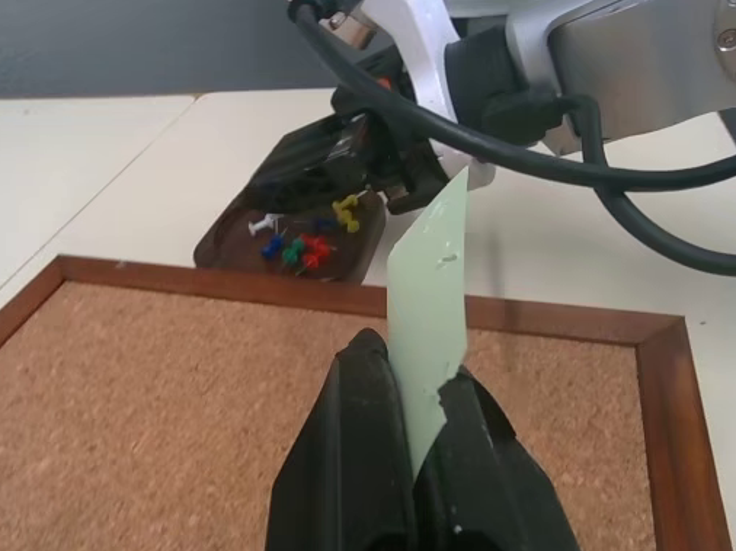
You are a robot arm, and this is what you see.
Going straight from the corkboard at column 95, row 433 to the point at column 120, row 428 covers 0.4 inches.
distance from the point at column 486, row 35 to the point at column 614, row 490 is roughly 6.2 inches
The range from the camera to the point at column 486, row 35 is 8.2 inches.
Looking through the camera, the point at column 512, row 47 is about 8.0 inches away.
